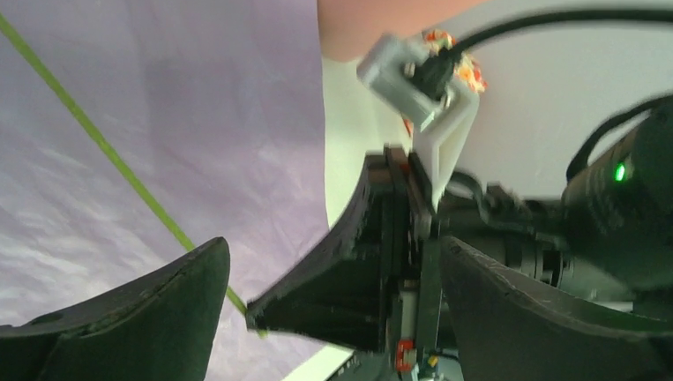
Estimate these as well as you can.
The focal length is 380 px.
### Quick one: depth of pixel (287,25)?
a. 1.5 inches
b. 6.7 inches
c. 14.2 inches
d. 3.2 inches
c.

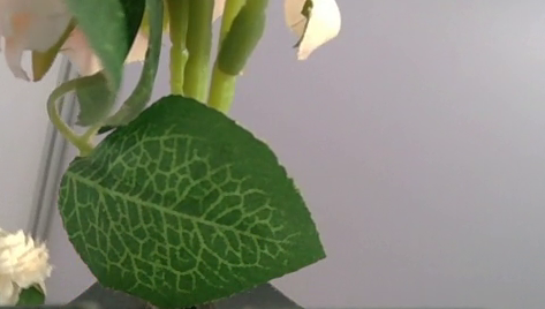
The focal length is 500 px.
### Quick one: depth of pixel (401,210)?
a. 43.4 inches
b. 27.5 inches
b.

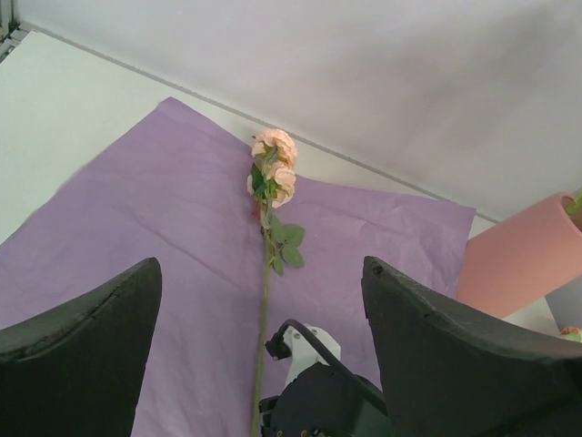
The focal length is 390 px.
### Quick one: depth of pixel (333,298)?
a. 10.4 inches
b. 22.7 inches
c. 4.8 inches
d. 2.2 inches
b.

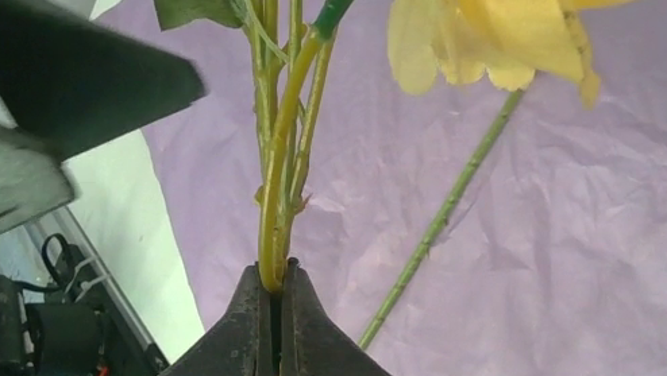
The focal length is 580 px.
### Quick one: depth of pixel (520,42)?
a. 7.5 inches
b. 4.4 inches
b.

